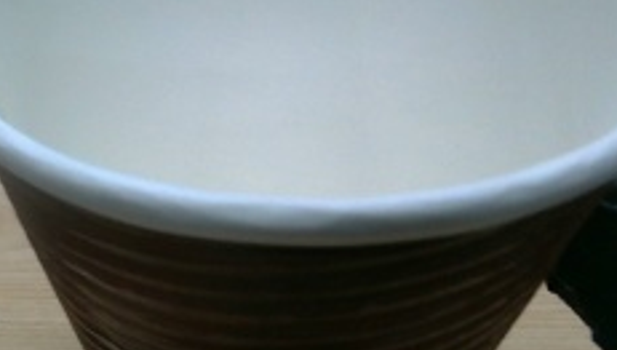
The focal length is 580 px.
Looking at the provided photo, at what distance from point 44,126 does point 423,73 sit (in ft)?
0.222

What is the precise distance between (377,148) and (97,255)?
0.077 m

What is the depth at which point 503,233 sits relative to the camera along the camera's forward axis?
46mm

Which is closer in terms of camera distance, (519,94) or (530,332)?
(519,94)

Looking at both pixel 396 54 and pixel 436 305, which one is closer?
pixel 436 305

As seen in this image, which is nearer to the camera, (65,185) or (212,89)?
(65,185)

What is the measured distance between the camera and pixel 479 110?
0.338 feet

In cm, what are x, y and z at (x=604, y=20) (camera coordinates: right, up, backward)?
(3.7, 2.0, -7.8)

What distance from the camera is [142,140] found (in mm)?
109

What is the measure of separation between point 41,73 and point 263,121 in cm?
4.7

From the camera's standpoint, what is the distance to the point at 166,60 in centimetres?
10.9

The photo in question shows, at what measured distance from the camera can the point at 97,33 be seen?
9.7cm

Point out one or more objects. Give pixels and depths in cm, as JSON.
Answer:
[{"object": "cup", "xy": [319, 225], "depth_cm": 4.1}]

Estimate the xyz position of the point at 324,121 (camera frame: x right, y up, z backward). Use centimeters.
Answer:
(0.3, 1.1, -12.1)

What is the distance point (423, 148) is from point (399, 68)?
0.016m

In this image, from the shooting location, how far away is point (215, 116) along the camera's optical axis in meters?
0.117

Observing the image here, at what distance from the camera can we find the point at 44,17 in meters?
0.087

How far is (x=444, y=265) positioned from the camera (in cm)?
5.2
